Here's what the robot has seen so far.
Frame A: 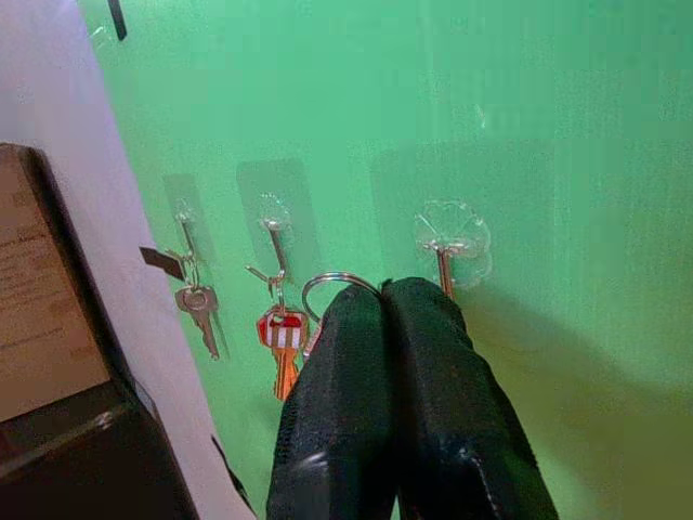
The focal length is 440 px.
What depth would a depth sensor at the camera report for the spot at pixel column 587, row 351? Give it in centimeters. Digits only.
10.1

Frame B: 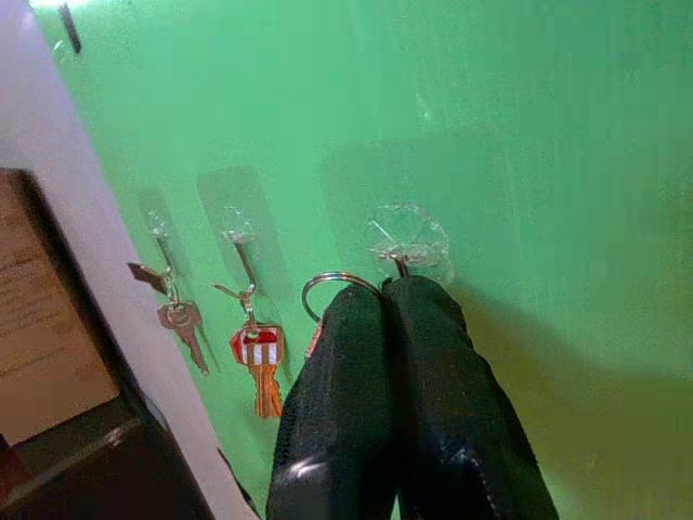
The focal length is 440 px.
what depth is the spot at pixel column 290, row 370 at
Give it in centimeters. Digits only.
20.5

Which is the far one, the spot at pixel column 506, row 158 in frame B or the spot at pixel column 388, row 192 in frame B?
spot at pixel column 388, row 192 in frame B

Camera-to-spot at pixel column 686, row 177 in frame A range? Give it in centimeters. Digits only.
7.6

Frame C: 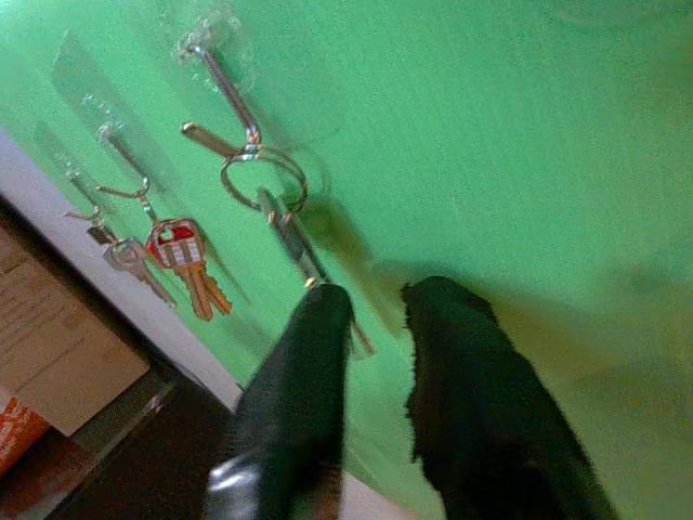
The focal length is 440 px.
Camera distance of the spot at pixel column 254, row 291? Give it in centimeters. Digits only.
19.9

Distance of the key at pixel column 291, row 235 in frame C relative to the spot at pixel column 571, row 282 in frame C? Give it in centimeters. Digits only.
6.3

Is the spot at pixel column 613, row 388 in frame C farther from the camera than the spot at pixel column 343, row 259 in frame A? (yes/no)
No

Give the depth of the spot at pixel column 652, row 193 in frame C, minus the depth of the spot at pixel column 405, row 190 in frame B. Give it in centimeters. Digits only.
-4.1

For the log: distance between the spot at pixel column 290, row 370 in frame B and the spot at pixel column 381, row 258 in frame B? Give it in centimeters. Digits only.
10.8

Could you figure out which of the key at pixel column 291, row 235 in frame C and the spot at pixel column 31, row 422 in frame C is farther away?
spot at pixel column 31, row 422 in frame C

